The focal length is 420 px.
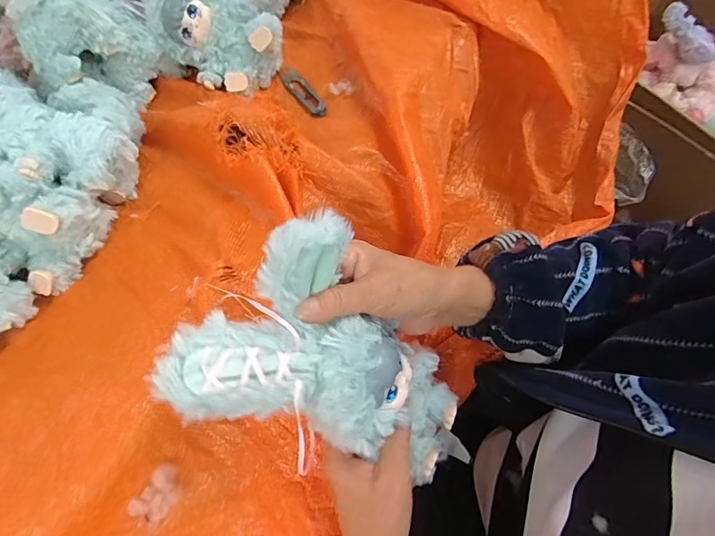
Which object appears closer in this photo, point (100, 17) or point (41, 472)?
point (41, 472)

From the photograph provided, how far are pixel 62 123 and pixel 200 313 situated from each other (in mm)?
223

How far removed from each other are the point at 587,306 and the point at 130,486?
386mm

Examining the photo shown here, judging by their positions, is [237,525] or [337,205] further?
[337,205]

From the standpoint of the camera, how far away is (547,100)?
1.862ft

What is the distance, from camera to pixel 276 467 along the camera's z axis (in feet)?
1.17

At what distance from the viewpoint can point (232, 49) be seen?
0.48 meters

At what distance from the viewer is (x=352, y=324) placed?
0.924ft

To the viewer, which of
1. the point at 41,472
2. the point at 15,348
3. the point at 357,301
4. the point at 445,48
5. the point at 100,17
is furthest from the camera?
the point at 445,48

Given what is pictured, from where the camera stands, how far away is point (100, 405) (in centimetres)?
34.1

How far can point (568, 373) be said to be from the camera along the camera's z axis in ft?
0.98

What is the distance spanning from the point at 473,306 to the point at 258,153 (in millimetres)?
240

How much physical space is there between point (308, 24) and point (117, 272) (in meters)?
0.40

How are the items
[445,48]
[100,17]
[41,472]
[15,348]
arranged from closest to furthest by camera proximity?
[41,472] < [15,348] < [100,17] < [445,48]

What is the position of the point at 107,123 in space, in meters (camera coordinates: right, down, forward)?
(-0.234, -0.135, 0.396)

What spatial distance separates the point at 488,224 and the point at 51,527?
0.56 m

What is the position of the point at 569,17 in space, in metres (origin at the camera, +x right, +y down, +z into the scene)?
(0.302, -0.357, 0.602)

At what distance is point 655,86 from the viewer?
111.5 centimetres

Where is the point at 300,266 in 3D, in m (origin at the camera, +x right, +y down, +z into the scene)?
(-0.033, -0.001, 0.247)

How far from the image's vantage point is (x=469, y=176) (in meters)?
0.65

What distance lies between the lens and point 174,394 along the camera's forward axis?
0.828 feet

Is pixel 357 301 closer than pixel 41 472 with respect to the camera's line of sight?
Yes

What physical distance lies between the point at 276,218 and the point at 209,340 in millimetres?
181
